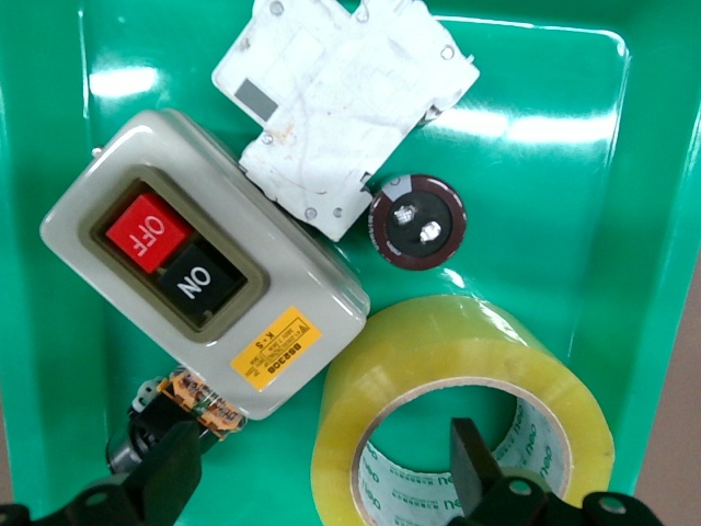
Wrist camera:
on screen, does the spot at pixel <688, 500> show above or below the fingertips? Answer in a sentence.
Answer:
The spot at pixel <688, 500> appears below the fingertips in the picture.
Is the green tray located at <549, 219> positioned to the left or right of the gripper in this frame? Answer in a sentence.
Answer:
From the hand's current position, the green tray located at <549, 219> is to the right.
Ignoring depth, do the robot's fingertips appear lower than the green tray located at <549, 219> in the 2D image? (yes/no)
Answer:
Yes.
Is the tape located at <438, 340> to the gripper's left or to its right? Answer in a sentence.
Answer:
Relative to the gripper, the tape located at <438, 340> is on the right.
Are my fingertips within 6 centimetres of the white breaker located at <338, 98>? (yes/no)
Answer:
no
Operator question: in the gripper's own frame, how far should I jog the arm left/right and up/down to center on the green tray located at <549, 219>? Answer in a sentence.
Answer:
To line the gripper up with the green tray located at <549, 219> in its own frame, it should move 9.4 centimetres right and 8.1 centimetres up.
